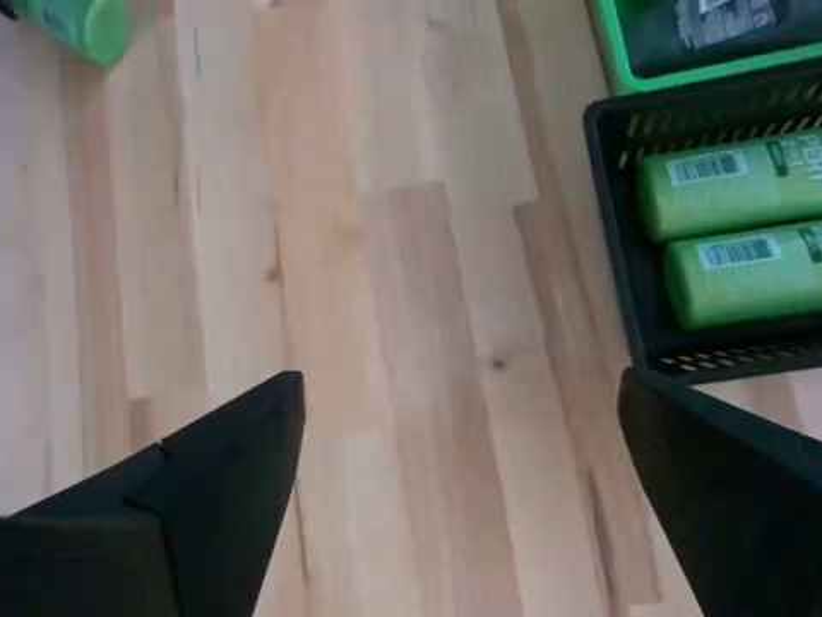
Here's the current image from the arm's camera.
Would turning the camera right swing it toward or away from the bright green small bottle at pixel (88, 24)? Away from
To set a sponge in the opposite half of the image from the bright green small bottle at pixel (88, 24), should the robot put it in the right or left half? Right
